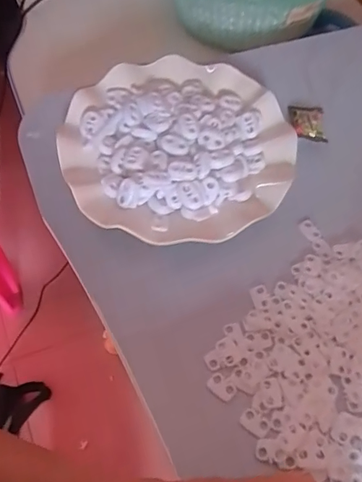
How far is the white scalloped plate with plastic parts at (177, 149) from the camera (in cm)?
36.0
